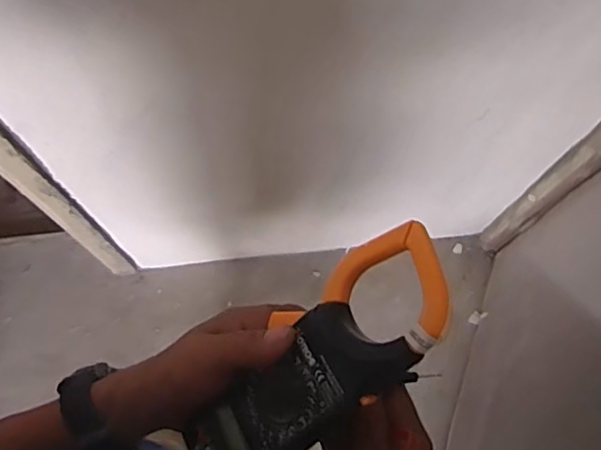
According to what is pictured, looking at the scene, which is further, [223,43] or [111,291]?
[111,291]

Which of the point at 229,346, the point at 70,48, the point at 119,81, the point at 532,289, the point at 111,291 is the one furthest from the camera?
the point at 111,291

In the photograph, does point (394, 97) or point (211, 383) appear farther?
point (394, 97)

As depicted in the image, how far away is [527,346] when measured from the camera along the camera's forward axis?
45.47 inches

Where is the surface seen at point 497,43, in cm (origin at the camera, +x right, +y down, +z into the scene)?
(25.6, -23.5, 79.1)

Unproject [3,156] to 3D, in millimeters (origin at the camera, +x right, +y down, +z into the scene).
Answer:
(-451, -102, 919)

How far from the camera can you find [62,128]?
2.951ft

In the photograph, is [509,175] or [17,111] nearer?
[17,111]

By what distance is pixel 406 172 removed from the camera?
1169mm

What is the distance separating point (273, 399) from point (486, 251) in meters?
1.40

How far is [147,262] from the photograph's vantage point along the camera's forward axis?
5.259 ft

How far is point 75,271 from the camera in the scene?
5.417 feet

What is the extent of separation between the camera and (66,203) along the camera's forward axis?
113.7 cm

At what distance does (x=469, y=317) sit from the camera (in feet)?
5.27

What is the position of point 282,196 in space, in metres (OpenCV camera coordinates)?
(-0.038, -0.058, 1.246)

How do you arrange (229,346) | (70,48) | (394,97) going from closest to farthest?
(229,346)
(70,48)
(394,97)

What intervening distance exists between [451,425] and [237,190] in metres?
0.77

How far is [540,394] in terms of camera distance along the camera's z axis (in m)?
1.04

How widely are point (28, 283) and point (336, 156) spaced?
104.2 cm

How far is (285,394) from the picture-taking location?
0.39 m

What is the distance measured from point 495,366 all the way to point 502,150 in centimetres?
46.4

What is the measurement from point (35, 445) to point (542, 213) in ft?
3.87

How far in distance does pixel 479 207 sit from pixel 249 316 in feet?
3.68
